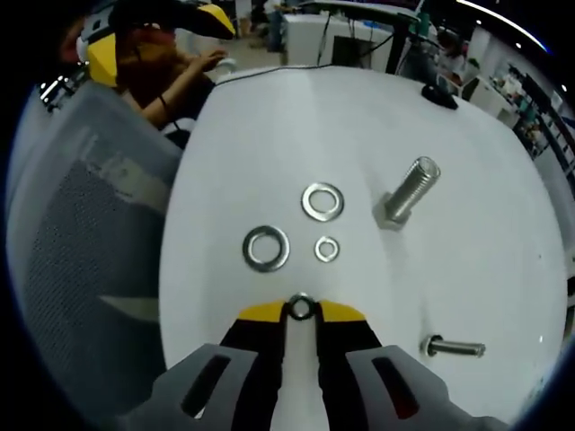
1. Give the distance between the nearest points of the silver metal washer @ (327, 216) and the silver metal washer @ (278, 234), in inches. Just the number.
1
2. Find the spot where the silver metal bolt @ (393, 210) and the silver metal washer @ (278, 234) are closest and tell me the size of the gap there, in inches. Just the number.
3
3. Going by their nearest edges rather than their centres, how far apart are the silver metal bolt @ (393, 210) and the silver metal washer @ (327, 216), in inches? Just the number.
1
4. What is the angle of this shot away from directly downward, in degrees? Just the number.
27
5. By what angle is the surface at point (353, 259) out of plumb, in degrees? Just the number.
90
